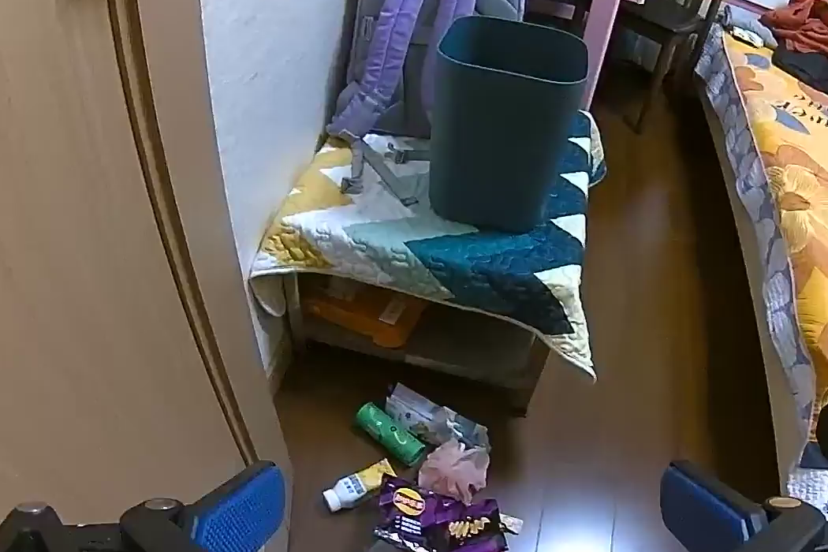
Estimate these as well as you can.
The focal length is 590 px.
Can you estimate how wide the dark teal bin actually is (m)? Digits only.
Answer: 0.201
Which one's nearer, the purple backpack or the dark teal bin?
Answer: dark teal bin
